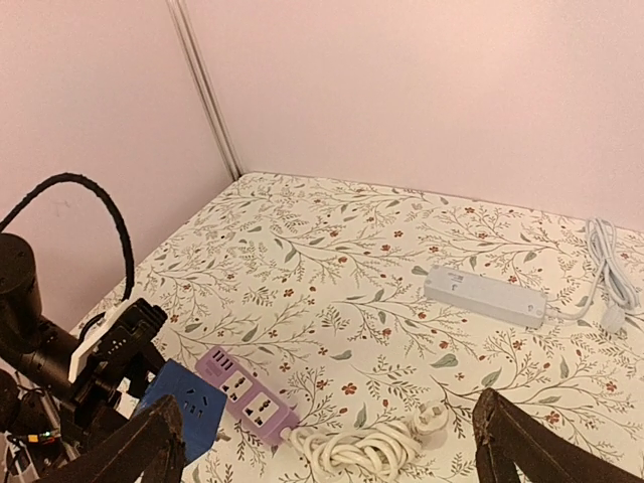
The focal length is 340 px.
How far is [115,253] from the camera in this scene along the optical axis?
0.698 metres

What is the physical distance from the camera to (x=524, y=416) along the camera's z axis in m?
0.071

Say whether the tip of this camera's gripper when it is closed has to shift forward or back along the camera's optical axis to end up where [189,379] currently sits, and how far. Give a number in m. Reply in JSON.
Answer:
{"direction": "forward", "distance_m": 0.149}

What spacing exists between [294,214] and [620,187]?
0.627m

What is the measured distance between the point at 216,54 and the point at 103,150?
34.7cm

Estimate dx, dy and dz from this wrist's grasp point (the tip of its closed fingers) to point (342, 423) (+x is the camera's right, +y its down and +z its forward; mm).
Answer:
(21, 156, 259)

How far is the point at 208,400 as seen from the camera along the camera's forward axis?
0.238 meters

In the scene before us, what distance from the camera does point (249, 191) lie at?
83.8 centimetres

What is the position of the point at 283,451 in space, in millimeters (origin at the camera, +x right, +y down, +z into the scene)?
(-45, 240, 337)

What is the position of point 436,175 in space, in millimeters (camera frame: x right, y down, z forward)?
(219, -124, 633)

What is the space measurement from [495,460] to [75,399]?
256 millimetres

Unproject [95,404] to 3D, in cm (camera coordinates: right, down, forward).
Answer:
(-16.9, 12.2, 19.5)

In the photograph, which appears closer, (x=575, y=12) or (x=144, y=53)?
(x=575, y=12)

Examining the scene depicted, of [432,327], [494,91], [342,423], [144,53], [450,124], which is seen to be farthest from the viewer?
[144,53]

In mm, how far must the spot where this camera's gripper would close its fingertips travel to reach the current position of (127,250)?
183

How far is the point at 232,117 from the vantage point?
832 millimetres

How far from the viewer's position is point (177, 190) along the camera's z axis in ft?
2.681

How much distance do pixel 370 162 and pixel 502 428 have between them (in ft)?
2.181

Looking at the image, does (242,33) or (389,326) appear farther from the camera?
(242,33)

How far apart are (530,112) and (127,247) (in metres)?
0.563

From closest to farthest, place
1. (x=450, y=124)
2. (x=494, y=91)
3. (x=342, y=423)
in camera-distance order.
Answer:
1. (x=342, y=423)
2. (x=494, y=91)
3. (x=450, y=124)

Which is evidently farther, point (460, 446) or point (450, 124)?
point (450, 124)

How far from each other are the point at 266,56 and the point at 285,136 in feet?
0.640

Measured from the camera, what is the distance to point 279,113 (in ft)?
2.446

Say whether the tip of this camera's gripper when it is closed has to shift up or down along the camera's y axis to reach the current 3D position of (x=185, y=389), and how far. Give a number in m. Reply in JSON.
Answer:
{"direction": "down", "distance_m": 0.063}

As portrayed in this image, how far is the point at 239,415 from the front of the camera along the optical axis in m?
0.349

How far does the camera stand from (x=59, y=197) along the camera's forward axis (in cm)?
56.1
